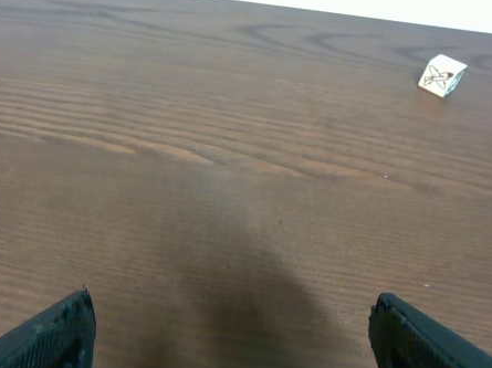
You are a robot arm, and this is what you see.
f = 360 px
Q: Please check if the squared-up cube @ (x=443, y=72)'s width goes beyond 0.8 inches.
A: Yes
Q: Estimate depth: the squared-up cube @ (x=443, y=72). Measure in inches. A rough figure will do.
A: 14
